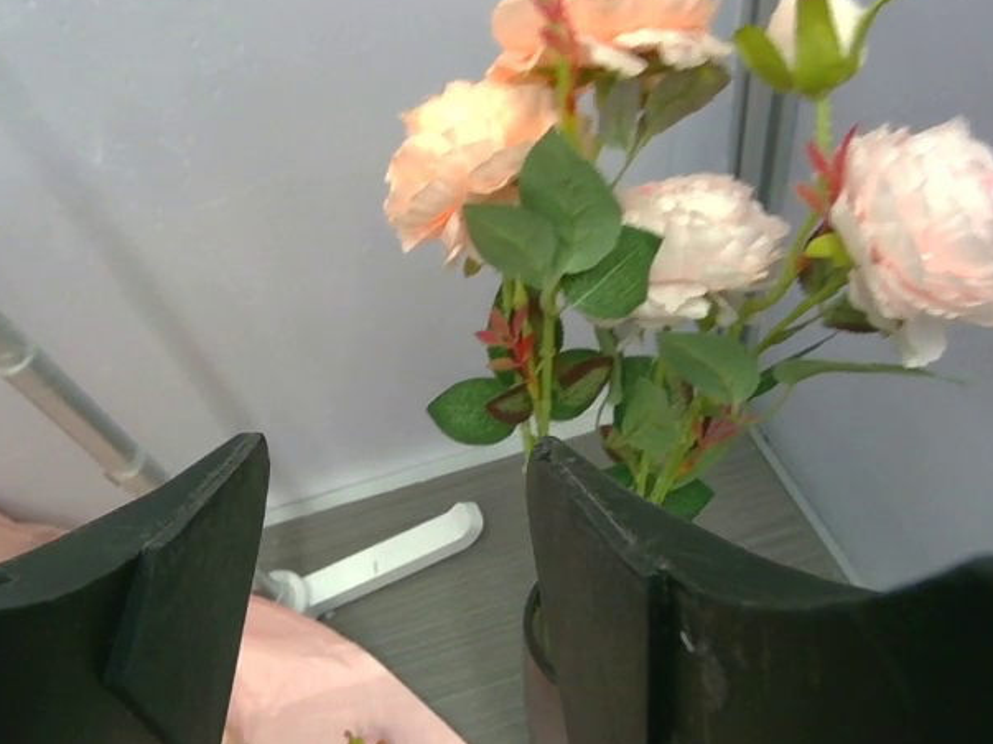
1. Would you say the bouquet seen at 664,259 is left or right of the gripper?
Options: left | right
right
2. Distance between end-effector fingertips and the bloom seen at 936,213?
Options: 168 mm | 298 mm | 529 mm
168 mm
3. Ignoring left-right and up-down, how far ahead of the fingers along the tool axis is the bouquet seen at 664,259?
Options: 60 mm | 156 mm | 97 mm
97 mm
